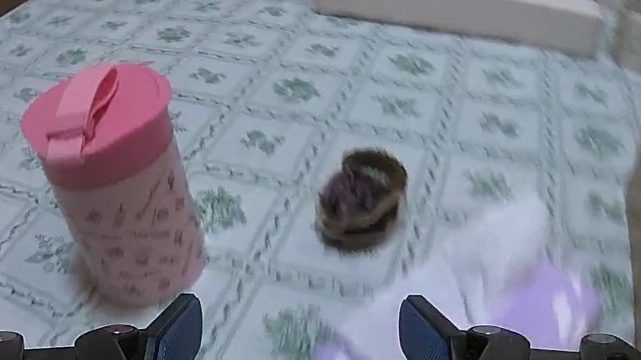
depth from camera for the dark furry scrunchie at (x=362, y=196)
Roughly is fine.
36 cm

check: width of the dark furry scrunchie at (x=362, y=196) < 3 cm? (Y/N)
N

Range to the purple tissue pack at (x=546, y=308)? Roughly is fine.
24 cm

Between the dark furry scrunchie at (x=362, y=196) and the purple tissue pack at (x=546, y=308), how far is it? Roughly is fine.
15 cm

